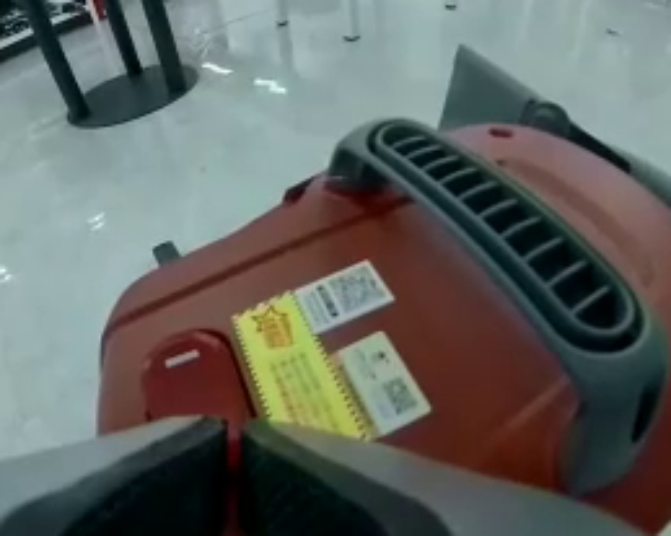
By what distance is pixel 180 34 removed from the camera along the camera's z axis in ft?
6.017

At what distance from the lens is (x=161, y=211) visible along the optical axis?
0.835 metres

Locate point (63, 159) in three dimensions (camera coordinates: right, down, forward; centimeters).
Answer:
(-87.9, -35.2, 102.6)

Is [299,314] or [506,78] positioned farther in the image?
[506,78]

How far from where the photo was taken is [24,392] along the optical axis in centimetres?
53.1

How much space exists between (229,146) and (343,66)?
0.614 meters

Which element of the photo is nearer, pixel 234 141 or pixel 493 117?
pixel 493 117

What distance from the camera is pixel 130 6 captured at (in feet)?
8.692

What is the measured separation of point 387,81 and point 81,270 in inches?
42.79

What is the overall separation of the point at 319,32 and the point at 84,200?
4.394 feet

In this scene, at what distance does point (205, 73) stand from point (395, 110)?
821 millimetres

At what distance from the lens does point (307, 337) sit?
0.130 meters

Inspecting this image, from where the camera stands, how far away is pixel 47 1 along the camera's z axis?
6.844 feet

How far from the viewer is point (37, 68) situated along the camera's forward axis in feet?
5.995

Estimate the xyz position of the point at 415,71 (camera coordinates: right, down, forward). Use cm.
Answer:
(30.3, -66.7, 126.9)

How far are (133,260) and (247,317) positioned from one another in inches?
28.05

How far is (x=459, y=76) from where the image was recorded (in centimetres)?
31.7

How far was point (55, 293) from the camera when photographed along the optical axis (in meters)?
0.675

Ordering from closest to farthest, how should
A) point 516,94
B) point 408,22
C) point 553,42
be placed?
point 516,94 < point 553,42 < point 408,22

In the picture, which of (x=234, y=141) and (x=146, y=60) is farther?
(x=146, y=60)

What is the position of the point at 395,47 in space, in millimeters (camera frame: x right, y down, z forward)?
(272, -863, 1435)

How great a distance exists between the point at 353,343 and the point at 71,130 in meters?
1.521

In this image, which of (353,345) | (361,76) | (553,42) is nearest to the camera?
(353,345)
